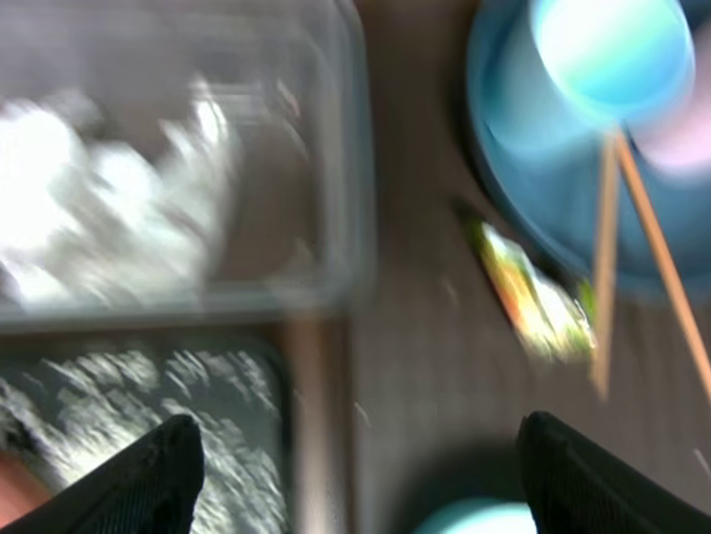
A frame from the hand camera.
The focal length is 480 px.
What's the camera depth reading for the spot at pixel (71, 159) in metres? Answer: 0.224
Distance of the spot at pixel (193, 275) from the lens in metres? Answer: 0.248
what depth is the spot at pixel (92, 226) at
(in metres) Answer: 0.220
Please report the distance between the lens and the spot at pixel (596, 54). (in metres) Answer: 0.229
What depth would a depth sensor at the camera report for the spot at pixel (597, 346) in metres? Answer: 0.276
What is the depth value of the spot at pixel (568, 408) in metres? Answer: 0.272
